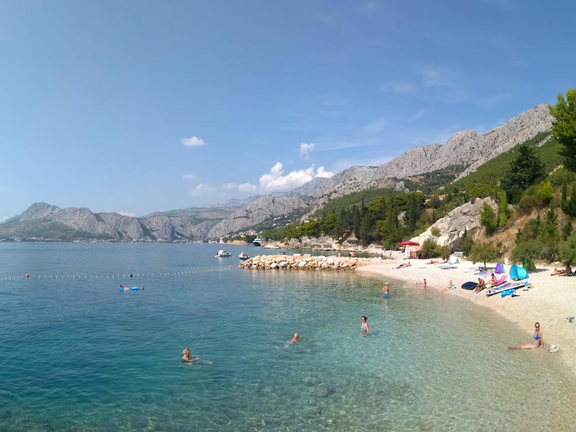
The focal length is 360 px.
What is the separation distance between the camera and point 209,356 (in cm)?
1704

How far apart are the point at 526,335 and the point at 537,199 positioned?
34.0 m

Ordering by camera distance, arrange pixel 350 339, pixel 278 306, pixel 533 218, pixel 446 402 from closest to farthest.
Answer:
pixel 446 402 → pixel 350 339 → pixel 278 306 → pixel 533 218

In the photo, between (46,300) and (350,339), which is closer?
(350,339)

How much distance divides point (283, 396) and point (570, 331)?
15.1m

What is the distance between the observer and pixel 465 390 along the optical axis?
12984 mm

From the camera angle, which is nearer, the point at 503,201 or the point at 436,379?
the point at 436,379

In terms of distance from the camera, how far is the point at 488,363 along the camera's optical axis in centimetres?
1555

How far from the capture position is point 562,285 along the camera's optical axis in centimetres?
2648

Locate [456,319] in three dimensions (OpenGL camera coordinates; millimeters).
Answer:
(10808, -6695, -23421)

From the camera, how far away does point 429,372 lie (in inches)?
577

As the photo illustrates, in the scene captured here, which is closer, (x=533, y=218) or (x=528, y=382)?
(x=528, y=382)

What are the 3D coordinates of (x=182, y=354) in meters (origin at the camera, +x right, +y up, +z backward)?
(-5.16, -6.78, -17.32)

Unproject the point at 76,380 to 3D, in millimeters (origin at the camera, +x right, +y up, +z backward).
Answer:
(-8620, -6697, -14256)

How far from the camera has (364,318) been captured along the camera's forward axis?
2113cm

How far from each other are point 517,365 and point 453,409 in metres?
5.57

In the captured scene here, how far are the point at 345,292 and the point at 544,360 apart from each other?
21.4 metres

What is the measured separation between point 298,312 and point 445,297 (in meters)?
13.8

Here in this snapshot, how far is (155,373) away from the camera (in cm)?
1497

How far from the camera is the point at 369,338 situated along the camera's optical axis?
64.8 feet

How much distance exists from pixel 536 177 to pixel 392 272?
25.3m

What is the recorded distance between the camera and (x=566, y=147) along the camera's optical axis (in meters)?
46.7

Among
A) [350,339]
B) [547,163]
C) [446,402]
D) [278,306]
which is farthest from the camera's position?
[547,163]
